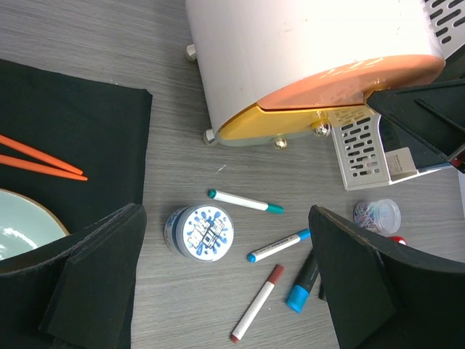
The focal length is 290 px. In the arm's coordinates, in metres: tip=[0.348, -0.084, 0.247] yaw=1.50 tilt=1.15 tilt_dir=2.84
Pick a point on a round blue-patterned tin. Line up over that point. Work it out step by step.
Round blue-patterned tin: at (199, 232)
Spot straight below the gripper: (143, 227)
Gap right in the picture ≈ 0.046 m
Gap up in the picture ≈ -0.007 m
Picture right, in the arm's axes = (cos(yaw), sin(yaw)) = (cos(1.50), sin(1.50)) = (0.071, 0.997)
Picture up, in the arm's axes = (-sin(yaw), cos(yaw)) = (-0.997, 0.071)
Move = gap right × picture right + gap up × picture up = 0.046 × (0.071, 0.997) + (-0.007) × (-0.997, 0.071) = (0.010, 0.045) m
Target = tip + move = (0.348, -0.084) + (0.010, 0.045) = (0.358, -0.039) m
Distance to move = √(0.010² + 0.045²) = 0.046 m
Lined up before the move (within 0.02 m)? 0.046 ≥ 0.02, so no
